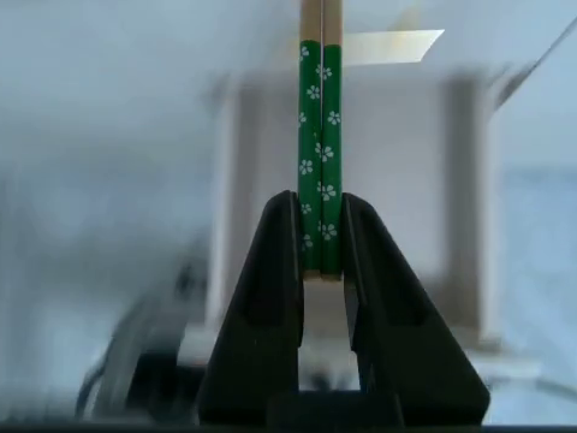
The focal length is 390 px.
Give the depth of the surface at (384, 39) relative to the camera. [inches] Approximately 14.2 inches.
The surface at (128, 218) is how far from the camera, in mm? About 1091 millimeters from the camera.
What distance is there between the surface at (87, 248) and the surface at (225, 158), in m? Around 0.772 meters.
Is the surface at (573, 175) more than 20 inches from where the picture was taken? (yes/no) yes
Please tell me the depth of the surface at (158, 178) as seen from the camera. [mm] Roughly 1068 millimeters from the viewpoint.
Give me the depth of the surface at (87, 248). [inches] The depth is 44.2 inches.
